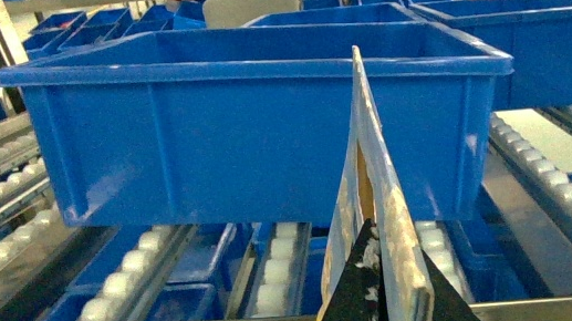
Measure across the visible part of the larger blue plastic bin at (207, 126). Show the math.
Actual span ≈ 44.4 cm
Edge pixels: (37, 131), (488, 119)
Span in the image = √((488 - 37)² + (131 - 119)²) = 451 px
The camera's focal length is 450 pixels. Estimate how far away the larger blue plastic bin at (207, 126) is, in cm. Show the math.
Depth = focal length × actual span / span in the image = 450 × 44.4 / 451 = 44.3 cm
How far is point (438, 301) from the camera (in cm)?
7.1
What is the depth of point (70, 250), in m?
0.492
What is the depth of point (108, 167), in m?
0.454
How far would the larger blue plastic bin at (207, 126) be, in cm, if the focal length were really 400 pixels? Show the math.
Depth = focal length × actual span / span in the image = 400 × 44.4 / 451 = 39.4 cm
